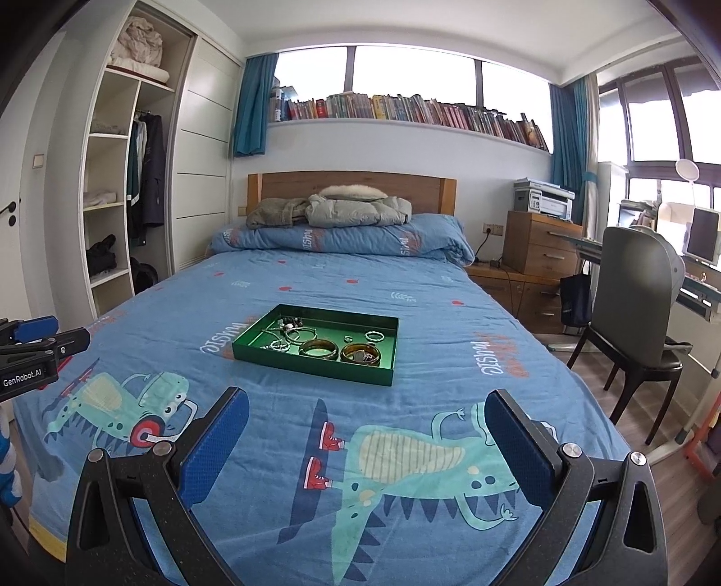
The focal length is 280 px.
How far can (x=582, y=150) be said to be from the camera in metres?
1.44

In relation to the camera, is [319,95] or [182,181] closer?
[182,181]

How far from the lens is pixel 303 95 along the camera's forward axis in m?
1.79

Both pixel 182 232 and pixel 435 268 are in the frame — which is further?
pixel 182 232

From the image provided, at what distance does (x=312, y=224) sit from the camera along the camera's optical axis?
1.51 metres

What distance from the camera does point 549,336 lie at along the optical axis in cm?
177.8

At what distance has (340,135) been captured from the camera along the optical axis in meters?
1.77

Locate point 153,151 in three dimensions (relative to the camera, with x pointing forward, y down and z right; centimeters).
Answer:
(107.3, -92.0, -126.2)

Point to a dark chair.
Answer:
(639, 306)

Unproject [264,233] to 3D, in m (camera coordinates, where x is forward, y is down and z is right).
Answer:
(1.507, -0.435, -0.600)

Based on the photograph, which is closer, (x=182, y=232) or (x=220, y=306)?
(x=220, y=306)

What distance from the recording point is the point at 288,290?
871 mm

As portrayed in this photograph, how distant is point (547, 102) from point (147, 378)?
307.5 cm

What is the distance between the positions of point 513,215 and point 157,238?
2488 millimetres

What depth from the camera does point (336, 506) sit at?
0.794 ft

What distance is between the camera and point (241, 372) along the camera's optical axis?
17.67 inches

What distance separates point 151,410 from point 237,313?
1.287 ft

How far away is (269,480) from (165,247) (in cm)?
172.6
